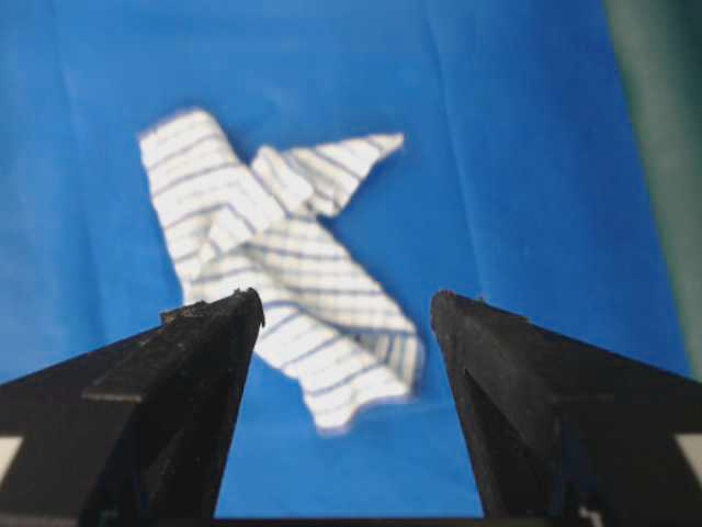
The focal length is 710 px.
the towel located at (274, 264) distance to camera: 50.8 centimetres
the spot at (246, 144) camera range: 51.3 centimetres
